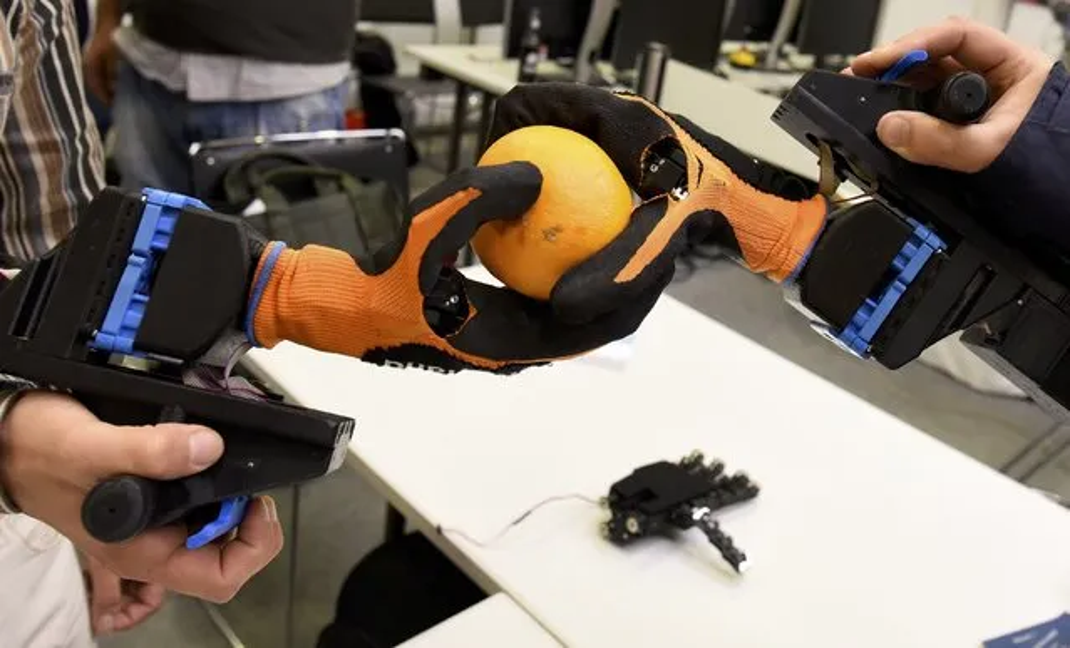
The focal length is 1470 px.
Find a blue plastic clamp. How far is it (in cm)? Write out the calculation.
Pixel: (141, 272)
Edge pixels: (109, 350), (171, 193)
Size in the image = sqrt((171 - 109)^2 + (350 - 193)^2) = 169 px
True size ≈ 9.9 cm
Depth = focal length * true size / size in the image = 1470 * 9.9 / 169 = 86.1 cm
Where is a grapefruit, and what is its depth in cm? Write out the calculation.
Pixel: (556, 210)
Edge pixels: (516, 290), (586, 138)
Size in the image = sqrt((586 - 516)^2 + (290 - 138)^2) = 167 px
True size ≈ 9.9 cm
Depth = focal length * true size / size in the image = 1470 * 9.9 / 167 = 87.1 cm
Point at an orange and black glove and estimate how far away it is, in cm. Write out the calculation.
Pixel: (427, 290)
Edge pixels: (250, 293), (668, 280)
Size in the image = sqrt((668 - 250)^2 + (293 - 280)^2) = 418 px
True size ≈ 24.7 cm
Depth = focal length * true size / size in the image = 1470 * 24.7 / 418 = 86.9 cm
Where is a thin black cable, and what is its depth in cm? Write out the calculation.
Pixel: (516, 519)
Edge pixels: (439, 534), (596, 499)
Size in the image = sqrt((596 - 439)^2 + (534 - 499)^2) = 161 px
True size ≈ 15.0 cm
Depth = focal length * true size / size in the image = 1470 * 15.0 / 161 = 137.0 cm
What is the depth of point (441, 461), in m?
1.412
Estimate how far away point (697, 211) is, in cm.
90.0
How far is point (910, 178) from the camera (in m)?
0.952
